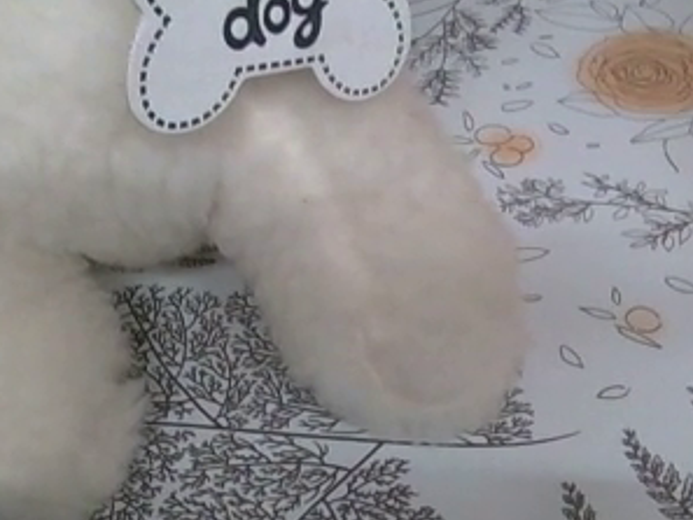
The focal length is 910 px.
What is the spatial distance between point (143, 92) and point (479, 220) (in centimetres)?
7.7

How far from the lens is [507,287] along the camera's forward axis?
185mm

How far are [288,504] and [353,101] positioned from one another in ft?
0.262

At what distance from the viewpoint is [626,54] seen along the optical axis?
0.901 feet

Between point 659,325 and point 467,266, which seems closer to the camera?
point 467,266

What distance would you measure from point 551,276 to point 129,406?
0.334 ft

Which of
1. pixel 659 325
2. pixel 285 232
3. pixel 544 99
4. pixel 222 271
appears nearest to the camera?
pixel 285 232

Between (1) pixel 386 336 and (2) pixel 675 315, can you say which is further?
(2) pixel 675 315

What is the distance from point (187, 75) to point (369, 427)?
0.084 metres

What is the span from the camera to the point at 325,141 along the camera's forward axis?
15.9 cm

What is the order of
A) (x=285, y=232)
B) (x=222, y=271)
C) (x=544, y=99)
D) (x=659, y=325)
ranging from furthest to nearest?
(x=544, y=99) > (x=222, y=271) > (x=659, y=325) > (x=285, y=232)

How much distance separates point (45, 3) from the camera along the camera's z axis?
0.123 metres

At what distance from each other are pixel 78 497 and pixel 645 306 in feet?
0.425

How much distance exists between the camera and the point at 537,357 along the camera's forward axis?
0.201 metres

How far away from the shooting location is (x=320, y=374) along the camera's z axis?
17.8 cm

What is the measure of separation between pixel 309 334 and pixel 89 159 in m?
0.055

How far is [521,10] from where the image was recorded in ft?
0.968

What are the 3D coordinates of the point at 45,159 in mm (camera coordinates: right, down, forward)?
(-48, -16, 143)

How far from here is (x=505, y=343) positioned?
18.5 cm

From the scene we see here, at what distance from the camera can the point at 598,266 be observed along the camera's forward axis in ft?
0.715

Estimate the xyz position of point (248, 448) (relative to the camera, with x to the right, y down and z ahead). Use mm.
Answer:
(-21, 40, 189)

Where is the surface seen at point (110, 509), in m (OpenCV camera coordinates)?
(-0.048, 0.051, 0.181)
